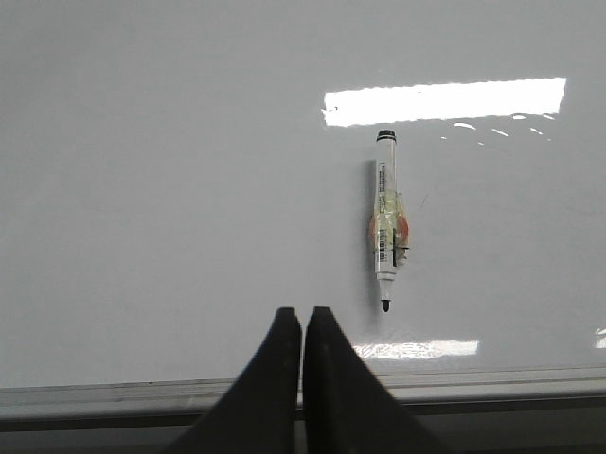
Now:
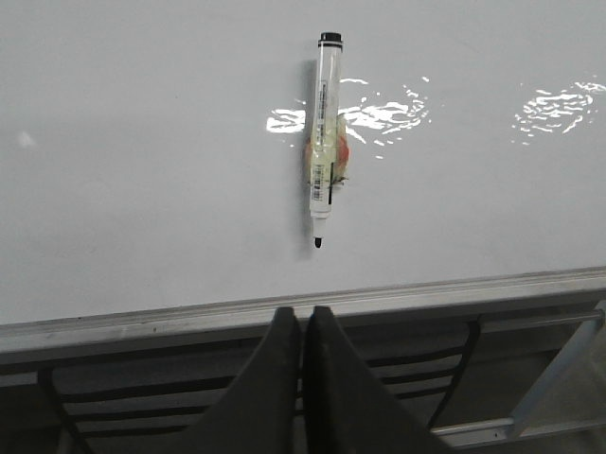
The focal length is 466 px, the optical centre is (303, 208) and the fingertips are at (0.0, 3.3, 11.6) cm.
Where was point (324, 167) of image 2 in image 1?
[387, 231]
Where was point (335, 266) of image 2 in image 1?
[404, 341]
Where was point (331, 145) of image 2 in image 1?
[392, 212]
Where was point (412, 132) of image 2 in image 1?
[464, 218]
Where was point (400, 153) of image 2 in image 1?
[455, 235]
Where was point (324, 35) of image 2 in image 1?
[380, 133]
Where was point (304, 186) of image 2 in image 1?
[369, 260]
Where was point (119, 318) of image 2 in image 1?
[188, 385]
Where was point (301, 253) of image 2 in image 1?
[369, 327]
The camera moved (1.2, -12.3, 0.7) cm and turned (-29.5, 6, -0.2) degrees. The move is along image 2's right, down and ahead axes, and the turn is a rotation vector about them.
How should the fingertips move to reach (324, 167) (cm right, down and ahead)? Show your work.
In image 1: (387, 231)
Lens distortion: small
Corrected for the turn = (387, 231) rotated by (29.5, -6, 0.2) degrees = (343, -25)
Disparity in y = -25 - 167 = -192 px
Pixels from centre = -25 - 208 = -233 px
Depth = (focal length · move down - pixels from centre · move ahead) / disparity = (466 · (-12.3) - (-233) · 0.7) / (-192) = (-5731.8 - (-163.1)) / (-192) = -5568.7 / (-192) = 29.0 cm
Right of the camera = (x - centre x) · depth / focal length = (324 - 303) · 29.0 / 466 = 1.3 cm
Down from the camera = (y - centre y) · depth / focal length = (167 - 208) · 29.0 / 466 = -2.6 cm
Offset = (right, down, depth) - fingertips = (1.3, -2.6, 29.0) - (0.0, 3.3, 11.6) = (1.3, -5.9, 17.4) cm
Between the fingers? no
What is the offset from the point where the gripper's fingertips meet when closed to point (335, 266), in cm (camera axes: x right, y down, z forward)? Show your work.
In image 1: (404, 341)
Lens distortion: small
Corrected for the turn = (404, 341) rotated by (29.5, -6, 0.2) degrees = (352, 95)
Disparity in y = 95 - 266 = -171 px
Pixels from centre = 95 - 208 = -113 px
Depth = (focal length · move down - pixels from centre · move ahead) / disparity = (466 · (-12.3) - (-113) · 0.7) / (-171) = (-5731.8 - (-79.1)) / (-171) = -5652.7 / (-171) = 33.1 cm
Right of the camera = (x - centre x) · depth / focal length = (335 - 303) · 33.1 / 466 = 2.3 cm
Down from the camera = (y - centre y) · depth / focal length = (266 - 208) · 33.1 / 466 = 4.1 cm
Offset = (right, down, depth) - fingertips = (2.3, 4.1, 33.1) - (0.0, 3.3, 11.6) = (2.3, 0.8, 21.5) cm
Between the fingers? no
